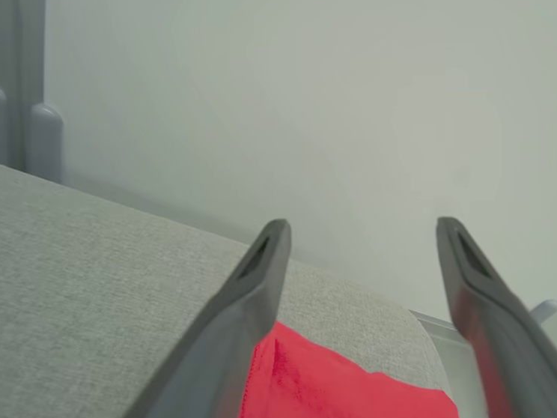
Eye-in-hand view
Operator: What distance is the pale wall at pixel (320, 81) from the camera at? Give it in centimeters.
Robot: 47.7 centimeters
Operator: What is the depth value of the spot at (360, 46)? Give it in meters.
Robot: 0.442 meters
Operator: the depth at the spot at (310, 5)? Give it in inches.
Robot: 16.7 inches
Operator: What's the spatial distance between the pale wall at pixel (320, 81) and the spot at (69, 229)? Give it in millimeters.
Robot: 326 millimeters
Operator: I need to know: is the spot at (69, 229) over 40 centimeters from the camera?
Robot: no
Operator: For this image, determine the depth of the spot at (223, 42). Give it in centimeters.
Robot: 46.6 centimeters
